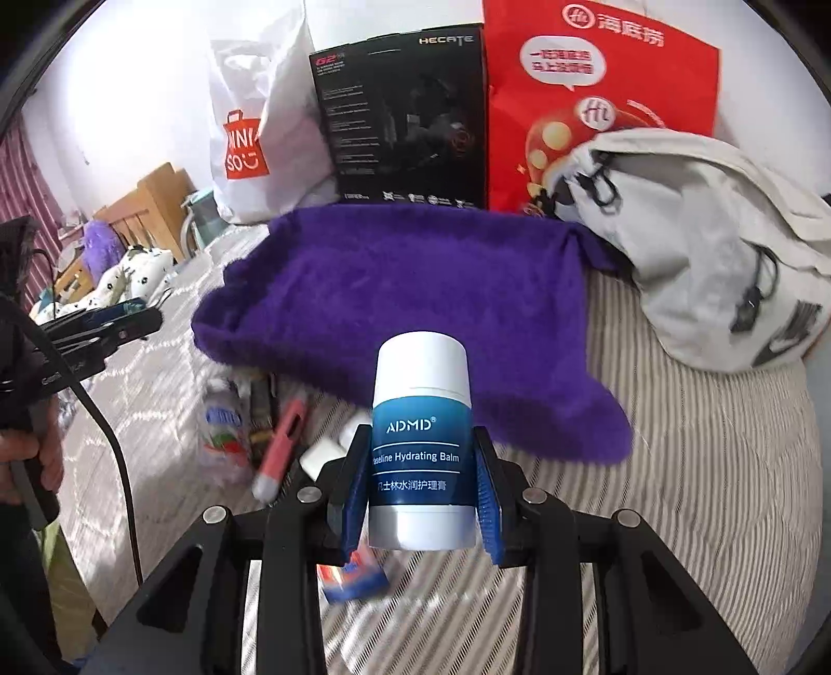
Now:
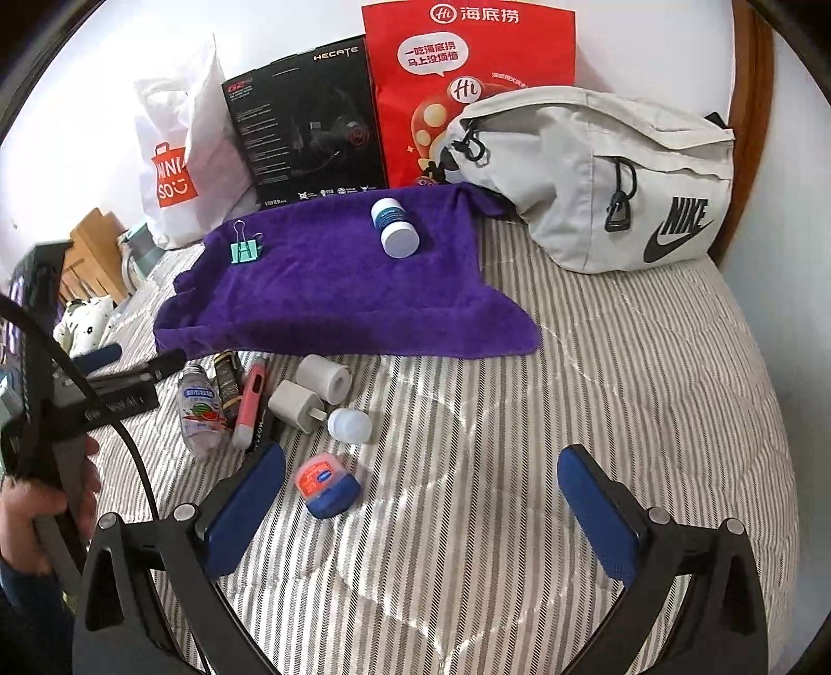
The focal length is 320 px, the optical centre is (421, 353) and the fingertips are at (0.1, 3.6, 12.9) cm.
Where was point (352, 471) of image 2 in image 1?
[383, 563]
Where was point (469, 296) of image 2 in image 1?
[569, 383]
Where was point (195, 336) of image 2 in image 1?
[233, 343]
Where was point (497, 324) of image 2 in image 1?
[593, 426]
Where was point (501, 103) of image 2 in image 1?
[644, 142]
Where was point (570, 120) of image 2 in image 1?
[724, 187]
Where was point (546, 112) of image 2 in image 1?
[699, 170]
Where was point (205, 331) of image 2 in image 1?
[246, 338]
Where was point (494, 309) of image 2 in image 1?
[594, 408]
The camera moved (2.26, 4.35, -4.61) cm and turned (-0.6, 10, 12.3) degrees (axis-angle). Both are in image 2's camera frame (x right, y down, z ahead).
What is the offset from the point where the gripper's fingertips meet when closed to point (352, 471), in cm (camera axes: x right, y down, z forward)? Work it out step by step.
Match in image 1: (383, 563)
Lens distortion: too large to triangulate
Depth ≈ 19.7 cm
Right of the camera ≈ -4.5 cm
Down from the camera ≈ 7.8 cm
From the fingertips = (right, down, depth) − fingertips = (-4.5, 7.8, 19.7) − (0.1, 3.6, 12.9) = (-4.6, 4.2, 6.8) cm
Between the fingers? no
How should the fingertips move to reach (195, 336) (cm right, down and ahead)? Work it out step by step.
Match in image 1: (233, 343)
Lens distortion: too large to triangulate
Depth ≈ 24.4 cm
Right of the camera ≈ -21.1 cm
Down from the camera ≈ -1.6 cm
From the fingertips = (right, down, depth) − fingertips = (-21.1, -1.6, 24.4) − (0.1, 3.6, 12.9) = (-21.2, -5.2, 11.5) cm
Between the fingers? no
